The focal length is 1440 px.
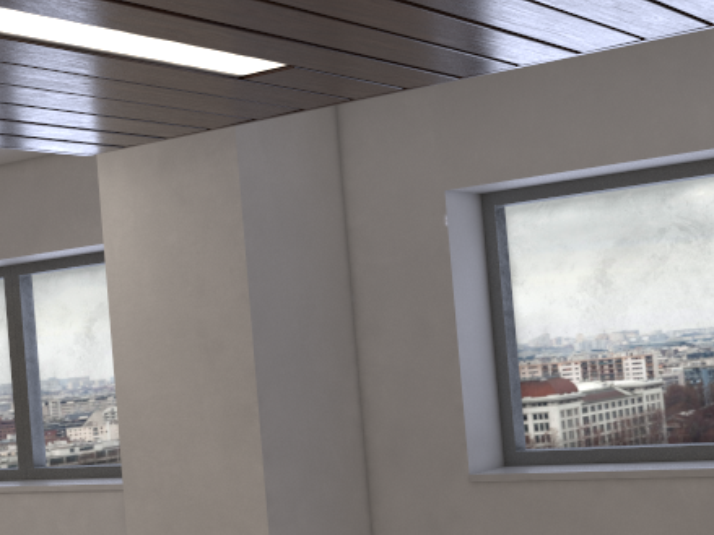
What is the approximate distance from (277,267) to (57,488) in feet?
8.52

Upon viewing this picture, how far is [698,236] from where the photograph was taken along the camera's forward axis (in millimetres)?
6950

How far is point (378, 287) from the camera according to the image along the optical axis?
7452 mm

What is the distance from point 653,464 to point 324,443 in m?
1.61

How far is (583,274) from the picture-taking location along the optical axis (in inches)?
287

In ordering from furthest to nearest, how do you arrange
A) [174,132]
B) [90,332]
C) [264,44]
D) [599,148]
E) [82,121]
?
1. [90,332]
2. [599,148]
3. [174,132]
4. [82,121]
5. [264,44]

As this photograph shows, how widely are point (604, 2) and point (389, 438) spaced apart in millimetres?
3815

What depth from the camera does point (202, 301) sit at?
6974mm

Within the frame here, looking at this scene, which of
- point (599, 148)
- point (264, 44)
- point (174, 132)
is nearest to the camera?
point (264, 44)

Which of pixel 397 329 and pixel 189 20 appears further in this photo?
pixel 397 329

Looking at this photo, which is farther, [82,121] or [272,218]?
[272,218]

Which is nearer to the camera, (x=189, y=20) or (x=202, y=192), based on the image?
(x=189, y=20)

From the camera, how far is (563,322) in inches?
289

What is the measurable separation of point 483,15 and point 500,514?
3.61 m

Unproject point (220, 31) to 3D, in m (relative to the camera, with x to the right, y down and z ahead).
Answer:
(-0.37, -0.64, 3.92)

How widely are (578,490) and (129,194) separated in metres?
2.65

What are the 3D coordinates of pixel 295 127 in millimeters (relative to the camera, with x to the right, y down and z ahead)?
(-311, -701, 7272)

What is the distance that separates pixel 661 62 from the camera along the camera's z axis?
661 centimetres

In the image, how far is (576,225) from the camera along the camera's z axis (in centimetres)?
730

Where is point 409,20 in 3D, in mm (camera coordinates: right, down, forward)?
(142, -677, 3987)

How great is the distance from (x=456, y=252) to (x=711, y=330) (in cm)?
130

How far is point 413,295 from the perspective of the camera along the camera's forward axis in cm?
733

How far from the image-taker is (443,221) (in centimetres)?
724
